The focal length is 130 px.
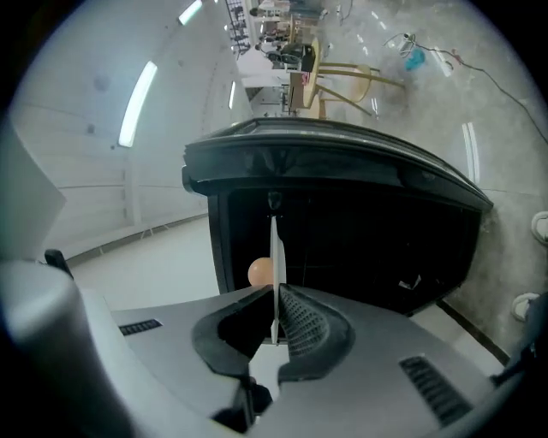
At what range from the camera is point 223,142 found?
0.413ft
